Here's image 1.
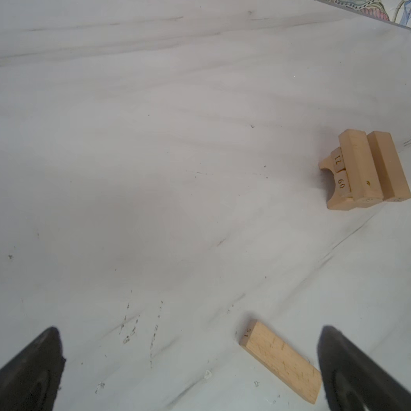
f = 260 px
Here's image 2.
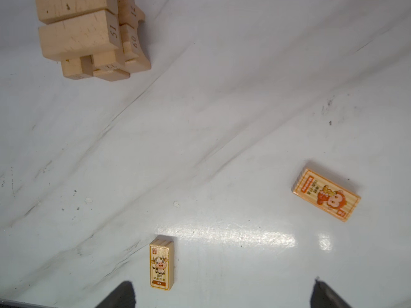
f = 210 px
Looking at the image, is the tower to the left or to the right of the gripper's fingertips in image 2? left
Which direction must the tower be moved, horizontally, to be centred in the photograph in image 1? left
